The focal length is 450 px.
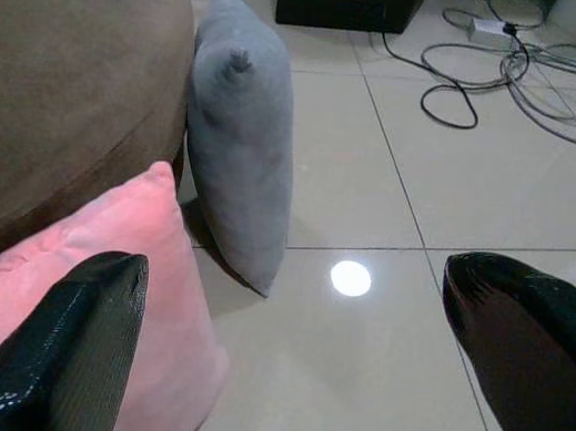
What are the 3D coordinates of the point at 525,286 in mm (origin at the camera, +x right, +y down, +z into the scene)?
(41, 12, 80)

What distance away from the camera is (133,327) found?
96mm

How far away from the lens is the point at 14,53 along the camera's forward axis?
0.406m

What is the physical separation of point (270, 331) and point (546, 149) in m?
0.811

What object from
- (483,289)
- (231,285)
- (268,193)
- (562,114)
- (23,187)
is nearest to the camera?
(483,289)

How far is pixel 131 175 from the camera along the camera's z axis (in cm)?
48.5

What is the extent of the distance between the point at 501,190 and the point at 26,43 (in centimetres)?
89.6

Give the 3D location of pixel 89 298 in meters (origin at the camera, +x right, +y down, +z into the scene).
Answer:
(-0.032, 0.014, 0.071)

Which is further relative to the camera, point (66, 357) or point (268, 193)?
point (268, 193)

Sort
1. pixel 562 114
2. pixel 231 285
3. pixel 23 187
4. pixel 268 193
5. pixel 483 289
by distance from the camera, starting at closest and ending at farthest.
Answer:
pixel 483 289 → pixel 23 187 → pixel 268 193 → pixel 231 285 → pixel 562 114

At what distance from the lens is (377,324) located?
736 millimetres

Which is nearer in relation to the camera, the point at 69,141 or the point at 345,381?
the point at 69,141

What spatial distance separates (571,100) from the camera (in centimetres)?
123.4

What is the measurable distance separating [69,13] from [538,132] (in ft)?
3.472

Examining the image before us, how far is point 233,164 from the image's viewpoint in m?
0.579

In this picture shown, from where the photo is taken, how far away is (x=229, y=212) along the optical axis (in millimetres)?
633

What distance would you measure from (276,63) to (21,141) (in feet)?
0.968

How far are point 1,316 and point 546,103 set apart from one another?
1.299m

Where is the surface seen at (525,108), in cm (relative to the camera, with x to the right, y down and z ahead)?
(59.4, -27.0, 118.1)

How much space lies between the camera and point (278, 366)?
66.4 cm

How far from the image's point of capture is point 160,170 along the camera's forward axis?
15.91 inches

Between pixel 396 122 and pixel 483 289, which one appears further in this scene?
pixel 396 122

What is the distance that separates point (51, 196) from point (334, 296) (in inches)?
19.36
